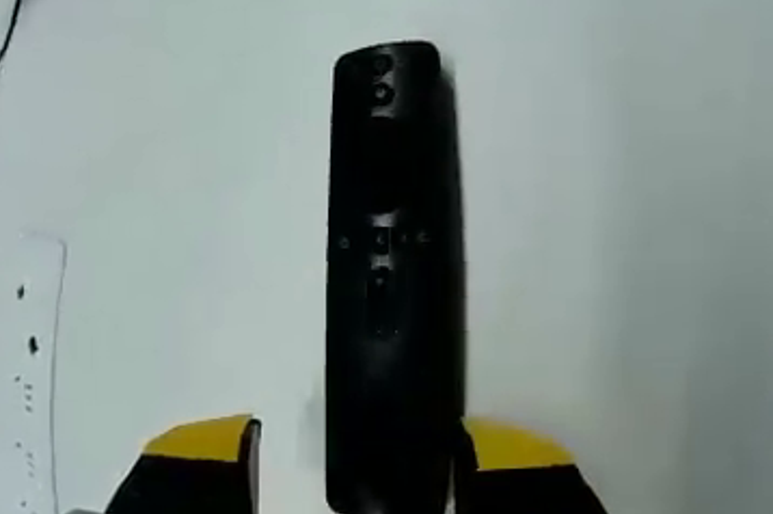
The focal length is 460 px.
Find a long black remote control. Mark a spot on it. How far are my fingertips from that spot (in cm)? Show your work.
Where the fingertips would meet: pixel (352, 370), depth: about 12.4 cm
Long black remote control: pixel (391, 191), depth: about 13.1 cm
Forward = object depth - fingertip depth = 13.1 - 12.4 = 0.7 cm
Right of the fingertips: about 1.1 cm
Down from the fingertips: about -5.1 cm
Straight-line distance = sqrt(forward^2 + right^2 + down^2) = sqrt(0.7^2 + 1.1^2 + (-5.1)^2) = 5.3 cm
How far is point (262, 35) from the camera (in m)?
0.185
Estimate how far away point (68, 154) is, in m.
0.218
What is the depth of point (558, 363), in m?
0.116
